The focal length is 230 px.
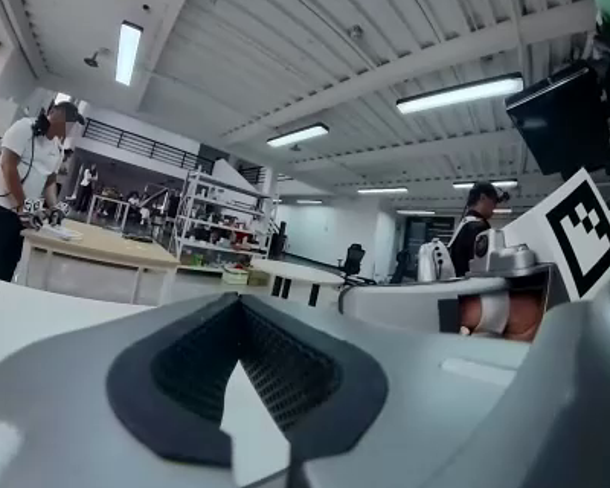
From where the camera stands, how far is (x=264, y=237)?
15.359 feet

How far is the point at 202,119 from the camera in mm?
3433

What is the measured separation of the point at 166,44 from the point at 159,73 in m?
0.549

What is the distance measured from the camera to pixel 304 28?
1.488 meters

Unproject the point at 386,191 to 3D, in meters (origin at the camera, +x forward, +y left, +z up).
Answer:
(5.103, -1.820, 1.084)

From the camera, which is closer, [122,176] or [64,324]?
[64,324]

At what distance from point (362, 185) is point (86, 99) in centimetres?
591.5

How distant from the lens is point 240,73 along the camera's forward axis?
2.173 m

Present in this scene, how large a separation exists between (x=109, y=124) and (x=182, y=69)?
338.1 cm

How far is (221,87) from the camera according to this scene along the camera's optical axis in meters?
2.461

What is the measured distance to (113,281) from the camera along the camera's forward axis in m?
2.236

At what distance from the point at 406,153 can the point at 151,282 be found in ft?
14.612

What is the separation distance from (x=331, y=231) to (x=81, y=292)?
17.102 ft

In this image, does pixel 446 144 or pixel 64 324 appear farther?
pixel 446 144

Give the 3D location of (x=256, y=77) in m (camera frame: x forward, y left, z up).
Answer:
(2.232, 0.473, 1.971)

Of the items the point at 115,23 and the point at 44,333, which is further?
the point at 115,23

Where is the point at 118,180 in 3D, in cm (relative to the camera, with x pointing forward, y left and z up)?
(444.0, 471.8, 143.1)

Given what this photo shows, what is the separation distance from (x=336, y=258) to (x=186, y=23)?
556.7cm

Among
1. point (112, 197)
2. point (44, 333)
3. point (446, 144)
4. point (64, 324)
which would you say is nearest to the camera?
point (44, 333)

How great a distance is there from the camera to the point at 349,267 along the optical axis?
19.774 feet

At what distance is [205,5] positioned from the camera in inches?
44.90

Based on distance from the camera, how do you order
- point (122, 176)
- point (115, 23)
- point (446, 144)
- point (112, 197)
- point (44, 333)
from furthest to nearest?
1. point (122, 176)
2. point (112, 197)
3. point (446, 144)
4. point (115, 23)
5. point (44, 333)

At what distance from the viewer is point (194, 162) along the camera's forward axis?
16.490 feet
